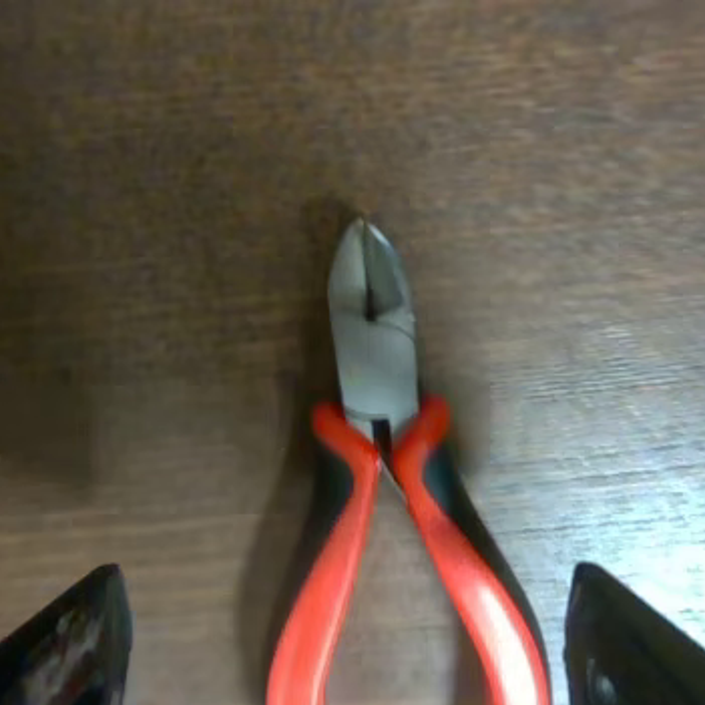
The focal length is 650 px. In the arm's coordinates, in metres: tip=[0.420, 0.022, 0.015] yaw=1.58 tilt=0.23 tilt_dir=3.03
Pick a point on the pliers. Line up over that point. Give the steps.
Pliers: pixel (382, 430)
Where the gripper would land: (352, 546)
Error right in the picture ~ 0.004 m
Error up in the picture ~ 0.019 m
Picture right, in the arm's axes = (cos(yaw), sin(yaw)) = (cos(1.58), sin(1.58)) = (-0.009, 1.000)
Picture up, in the arm's axes = (-sin(yaw), cos(yaw)) = (-1.000, -0.009)
Move = error right * picture right + error up * picture up = 0.004 * (-0.009, 1.000) + 0.019 * (-1.000, -0.009) = (-0.019, 0.004) m
Target = tip + move = (0.420, 0.022) + (-0.019, 0.004) = (0.401, 0.026) m
Distance to move = sqrt((-0.019)**2 + 0.004**2) = 0.019 m
Lined up already (within 0.02 m)? 0.019 < 0.02, so yes
